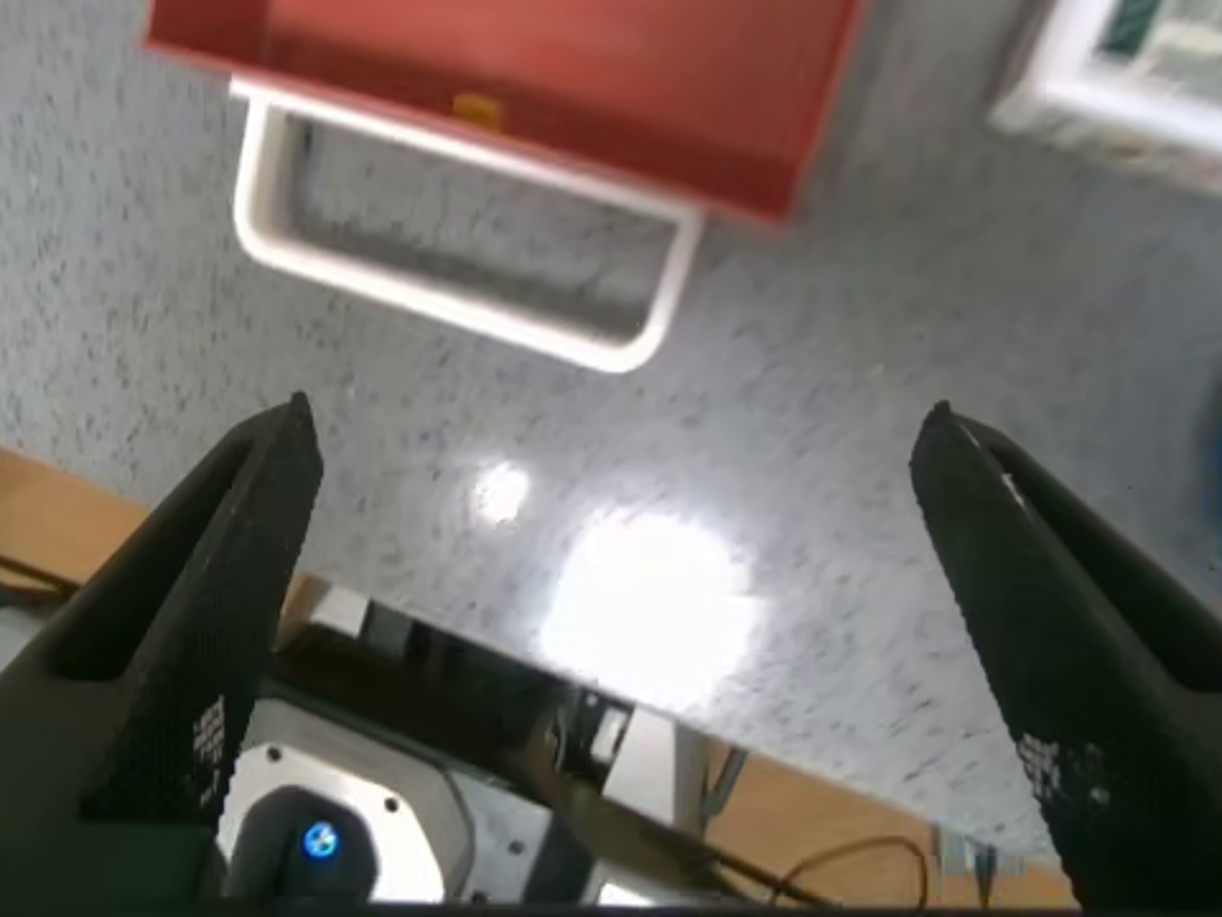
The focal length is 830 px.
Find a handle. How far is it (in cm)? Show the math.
Location: (566, 340)
Endpoints: (236, 171), (680, 297)
Size in the image = sqrt((680 - 236)^2 + (297 - 171)^2) = 462 px
True size: about 14.9 cm
Distance from the camera = focal length * true size / size in the image = 830 * 14.9 / 462 = 26.8 cm
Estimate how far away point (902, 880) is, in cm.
116.4
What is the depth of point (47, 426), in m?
0.339
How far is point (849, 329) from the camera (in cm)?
27.3
